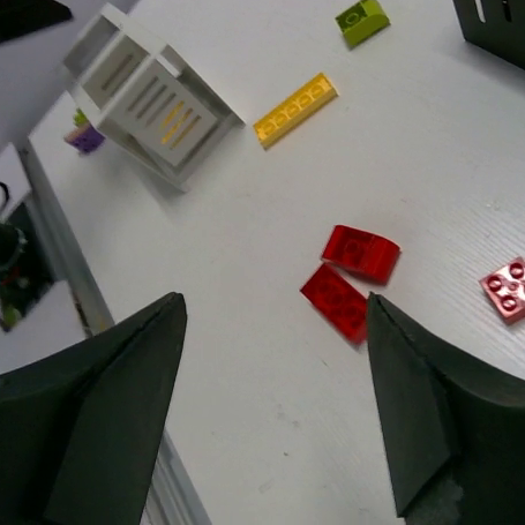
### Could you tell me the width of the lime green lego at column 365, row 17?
Best guess: 44 mm.

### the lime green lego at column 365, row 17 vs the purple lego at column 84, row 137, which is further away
It's the purple lego.

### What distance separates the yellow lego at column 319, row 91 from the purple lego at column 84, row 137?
It comes to 393 mm.

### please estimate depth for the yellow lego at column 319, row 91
The camera is 466 mm from the yellow lego at column 319, row 91.

